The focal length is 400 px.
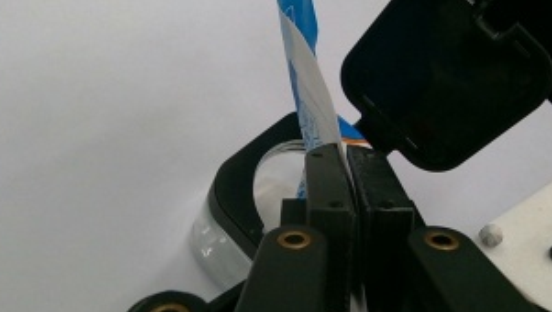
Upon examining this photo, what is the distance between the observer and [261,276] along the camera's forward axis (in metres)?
0.07

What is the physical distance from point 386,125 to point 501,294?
14.0 cm

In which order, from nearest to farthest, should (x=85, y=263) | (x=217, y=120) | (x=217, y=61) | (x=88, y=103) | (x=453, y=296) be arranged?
(x=453, y=296) → (x=85, y=263) → (x=88, y=103) → (x=217, y=120) → (x=217, y=61)

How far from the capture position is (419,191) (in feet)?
0.99

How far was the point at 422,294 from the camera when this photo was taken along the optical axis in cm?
6.5

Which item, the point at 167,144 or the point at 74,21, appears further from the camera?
the point at 74,21

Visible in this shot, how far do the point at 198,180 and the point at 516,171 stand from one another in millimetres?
289

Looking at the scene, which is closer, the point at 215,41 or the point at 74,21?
the point at 74,21

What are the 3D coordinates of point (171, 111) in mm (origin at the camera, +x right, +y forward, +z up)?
(-68, 266, 29)

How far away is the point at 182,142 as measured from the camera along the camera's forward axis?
258mm

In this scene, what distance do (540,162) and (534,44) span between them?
28.2 centimetres

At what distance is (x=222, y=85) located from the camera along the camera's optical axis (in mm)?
290

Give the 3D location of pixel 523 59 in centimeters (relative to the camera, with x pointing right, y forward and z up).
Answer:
(9.5, 14.7, 3.7)

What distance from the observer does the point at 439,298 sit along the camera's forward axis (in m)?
0.06

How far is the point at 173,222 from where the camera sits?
232 mm

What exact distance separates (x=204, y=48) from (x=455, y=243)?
0.860 feet

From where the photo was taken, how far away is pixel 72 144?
23.5cm
